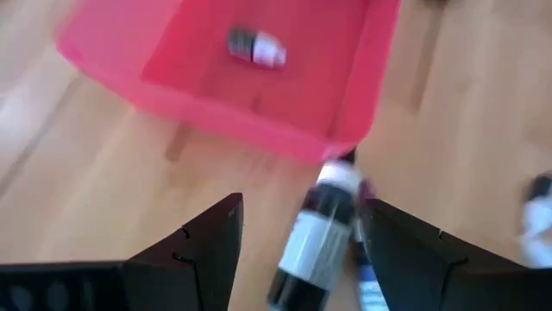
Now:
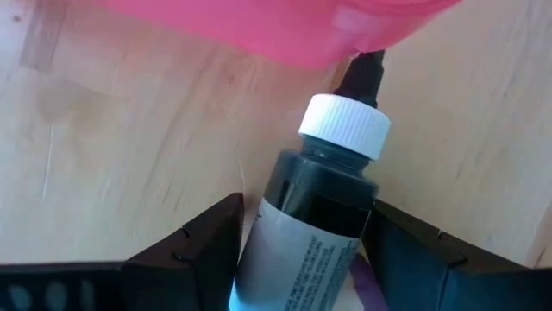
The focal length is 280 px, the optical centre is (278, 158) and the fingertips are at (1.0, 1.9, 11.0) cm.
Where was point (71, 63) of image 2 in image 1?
[189, 158]
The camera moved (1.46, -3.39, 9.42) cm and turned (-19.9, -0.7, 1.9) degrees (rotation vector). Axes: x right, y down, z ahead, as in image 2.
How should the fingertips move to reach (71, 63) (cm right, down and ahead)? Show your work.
Match in image 1: (189, 158)
Lens distortion: small
With the camera's turn undone = (189, 158) rotated by (19.9, 0.7, -1.9) degrees = (186, 60)
Shift in x = 186 - 71 = 115 px
Pixels from centre = 186 - 278 = -92 px
Depth = (focal length · move right - pixels from centre · move ahead) / shift = (280 · 1.46 - (-92) · 9.42) / 115 = (408.8 - (-866.64)) / 115 = 1275.44 / 115 = 11.1 cm
Right of the camera = (x - centre x) · depth / focal length = (71 - 278) · 11.1 / 280 = -8.2 cm
Down from the camera = (y - centre y) · depth / focal length = (63 - 158) · 11.1 / 280 = -3.8 cm
From the fingertips = (right, down, depth) - fingertips = (-8.2, -3.8, 11.1) - (1.0, 1.9, 11.0) = (-9.2, -5.7, 0.1) cm
Is that point where the fingertips would close? no
